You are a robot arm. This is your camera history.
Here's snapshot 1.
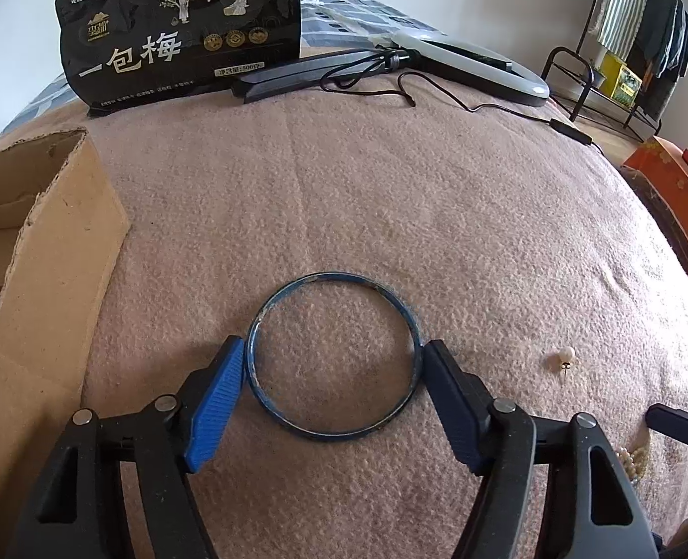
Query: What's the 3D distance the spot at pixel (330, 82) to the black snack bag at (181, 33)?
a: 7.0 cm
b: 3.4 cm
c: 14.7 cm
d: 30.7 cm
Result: c
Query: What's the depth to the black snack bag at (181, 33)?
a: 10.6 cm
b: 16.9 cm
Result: b
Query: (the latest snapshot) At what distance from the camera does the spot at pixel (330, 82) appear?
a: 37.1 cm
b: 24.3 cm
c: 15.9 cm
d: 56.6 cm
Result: b
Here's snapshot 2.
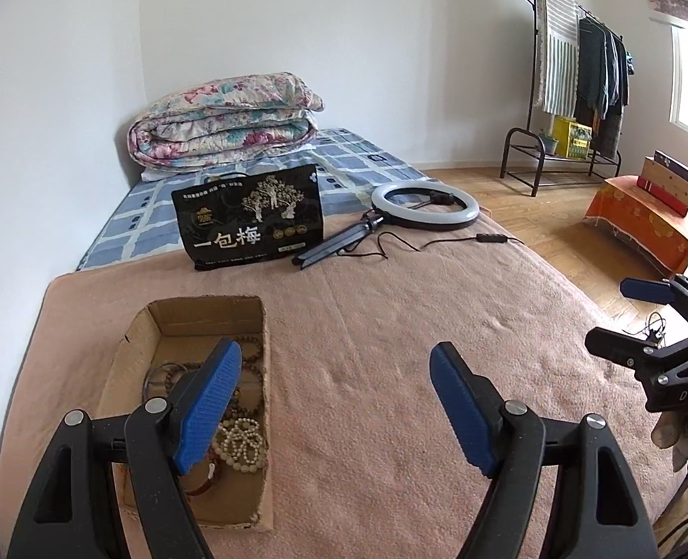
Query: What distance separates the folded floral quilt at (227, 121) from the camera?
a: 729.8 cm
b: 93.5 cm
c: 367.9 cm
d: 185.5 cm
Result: b
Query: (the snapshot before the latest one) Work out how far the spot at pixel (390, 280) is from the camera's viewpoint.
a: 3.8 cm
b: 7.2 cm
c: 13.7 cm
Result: c
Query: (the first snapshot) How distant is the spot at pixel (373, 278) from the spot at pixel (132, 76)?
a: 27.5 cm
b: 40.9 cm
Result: a
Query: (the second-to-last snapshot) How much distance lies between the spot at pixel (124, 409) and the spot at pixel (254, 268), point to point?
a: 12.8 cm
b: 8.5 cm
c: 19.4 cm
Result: b
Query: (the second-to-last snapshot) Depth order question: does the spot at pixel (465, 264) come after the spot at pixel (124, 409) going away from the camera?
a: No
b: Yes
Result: b
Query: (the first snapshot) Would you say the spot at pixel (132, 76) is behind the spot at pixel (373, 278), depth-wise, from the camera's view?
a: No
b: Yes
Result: b
